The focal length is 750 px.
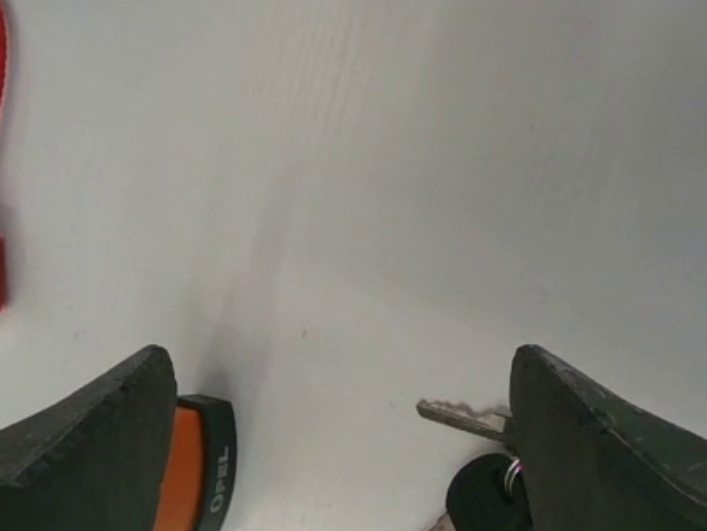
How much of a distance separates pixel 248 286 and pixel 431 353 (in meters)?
0.064

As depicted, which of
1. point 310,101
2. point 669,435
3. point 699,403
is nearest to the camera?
point 669,435

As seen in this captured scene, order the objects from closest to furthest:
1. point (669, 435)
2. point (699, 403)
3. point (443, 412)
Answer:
point (669, 435), point (699, 403), point (443, 412)

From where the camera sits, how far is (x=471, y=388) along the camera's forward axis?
204 mm

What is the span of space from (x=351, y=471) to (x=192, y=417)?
0.049 m

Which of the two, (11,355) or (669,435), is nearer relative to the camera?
(669,435)

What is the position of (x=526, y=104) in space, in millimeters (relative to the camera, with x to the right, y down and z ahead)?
(47, -44, 204)

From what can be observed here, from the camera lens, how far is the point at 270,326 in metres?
0.232

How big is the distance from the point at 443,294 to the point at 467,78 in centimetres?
6.1

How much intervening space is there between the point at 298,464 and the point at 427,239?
78mm

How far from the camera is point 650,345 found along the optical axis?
0.186 m

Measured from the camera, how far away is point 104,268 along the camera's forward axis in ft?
0.856

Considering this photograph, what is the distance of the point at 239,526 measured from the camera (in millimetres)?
231

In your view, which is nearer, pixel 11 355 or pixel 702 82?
pixel 702 82

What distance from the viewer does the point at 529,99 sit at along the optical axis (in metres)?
0.204

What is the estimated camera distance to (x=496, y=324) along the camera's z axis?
203mm

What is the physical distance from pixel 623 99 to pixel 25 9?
22.6 cm

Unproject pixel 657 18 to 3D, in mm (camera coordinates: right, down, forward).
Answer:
(78, -63, 192)

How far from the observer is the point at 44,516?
0.086 m

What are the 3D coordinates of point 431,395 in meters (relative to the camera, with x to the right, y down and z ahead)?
(0.022, 0.036, 0.209)

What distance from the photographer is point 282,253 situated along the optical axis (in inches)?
9.12

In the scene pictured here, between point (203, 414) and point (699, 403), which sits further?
point (203, 414)

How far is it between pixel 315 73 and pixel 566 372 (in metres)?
0.141
